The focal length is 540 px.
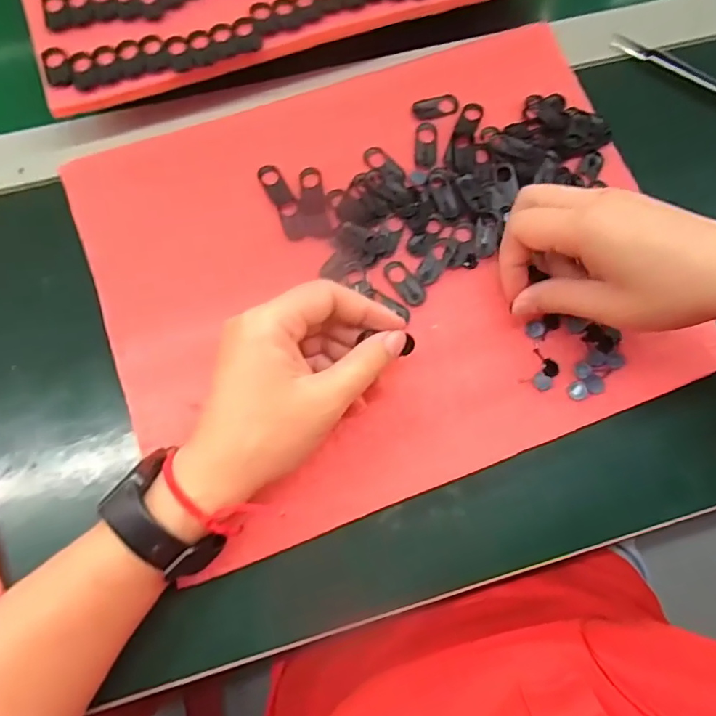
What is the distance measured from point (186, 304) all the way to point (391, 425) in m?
0.14

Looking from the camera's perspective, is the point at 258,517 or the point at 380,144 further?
the point at 380,144

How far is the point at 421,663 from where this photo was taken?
1.075 feet

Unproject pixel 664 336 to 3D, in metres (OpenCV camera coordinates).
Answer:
(0.184, -0.013, 0.316)

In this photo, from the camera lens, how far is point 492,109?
1.153ft

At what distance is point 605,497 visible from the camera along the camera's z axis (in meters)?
0.34

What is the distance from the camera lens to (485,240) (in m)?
0.33

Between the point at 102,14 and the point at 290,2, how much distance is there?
0.12 meters

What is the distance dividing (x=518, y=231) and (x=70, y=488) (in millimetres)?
281

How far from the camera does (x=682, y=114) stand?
1.440 ft

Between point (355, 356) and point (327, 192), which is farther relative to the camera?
point (327, 192)

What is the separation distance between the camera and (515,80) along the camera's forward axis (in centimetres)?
35.3

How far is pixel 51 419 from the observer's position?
323 mm

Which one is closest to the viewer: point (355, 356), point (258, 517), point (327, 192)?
point (355, 356)

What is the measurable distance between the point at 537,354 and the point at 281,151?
0.20 metres

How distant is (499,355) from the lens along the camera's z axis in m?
0.32

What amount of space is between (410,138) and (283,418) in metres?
0.21

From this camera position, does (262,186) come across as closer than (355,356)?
No

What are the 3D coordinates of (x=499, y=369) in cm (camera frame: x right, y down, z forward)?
(8.4, 0.6, 31.6)

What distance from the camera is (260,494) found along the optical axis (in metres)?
0.31

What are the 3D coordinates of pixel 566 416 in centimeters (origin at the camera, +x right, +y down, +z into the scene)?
(11.9, 3.3, 30.7)

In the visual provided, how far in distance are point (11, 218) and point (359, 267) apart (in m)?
0.22

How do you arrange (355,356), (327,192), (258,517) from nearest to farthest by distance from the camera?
(355,356) → (258,517) → (327,192)
